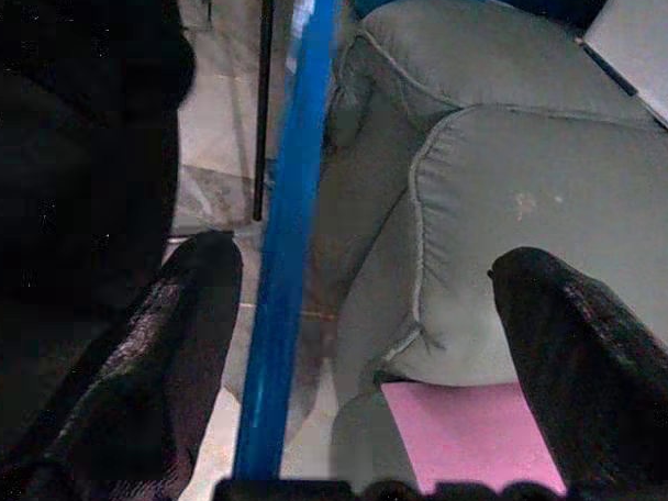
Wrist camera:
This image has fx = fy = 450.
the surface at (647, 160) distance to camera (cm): 33.8
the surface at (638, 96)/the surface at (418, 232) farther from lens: surface at (638, 96)
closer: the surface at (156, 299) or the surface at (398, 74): surface at (156, 299)
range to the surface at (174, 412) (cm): 6.5
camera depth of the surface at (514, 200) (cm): 30.6
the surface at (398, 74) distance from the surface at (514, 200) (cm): 18.0
